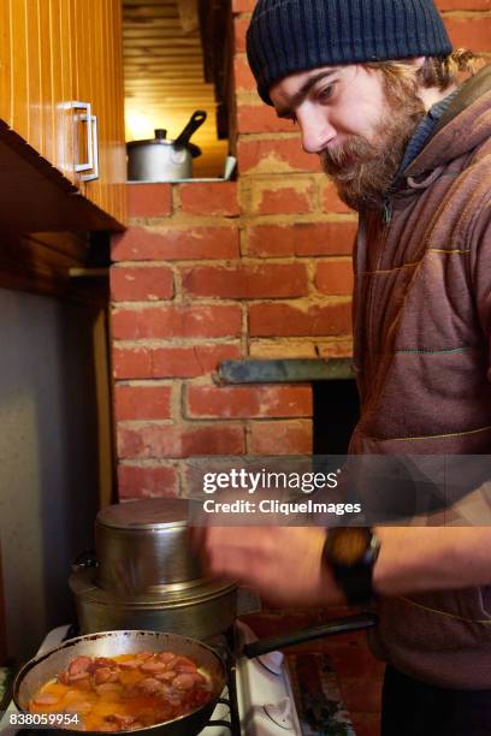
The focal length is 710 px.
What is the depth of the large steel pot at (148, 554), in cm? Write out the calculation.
Opposite edges: (95, 547), (195, 548)
True size: about 13.2 cm
Size in pixels = sqrt((195 - 95)^2 + (548 - 547)^2) = 100 px
Depth = focal length * true size / size in pixels = 710 * 13.2 / 100 = 93.7 cm
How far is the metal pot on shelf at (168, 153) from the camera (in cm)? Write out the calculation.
Opposite edges: (126, 150), (200, 150)
True size: about 13.8 cm
Size in pixels = 200 - 126 = 74 px
Depth = focal length * true size / size in pixels = 710 * 13.8 / 74 = 132.4 cm
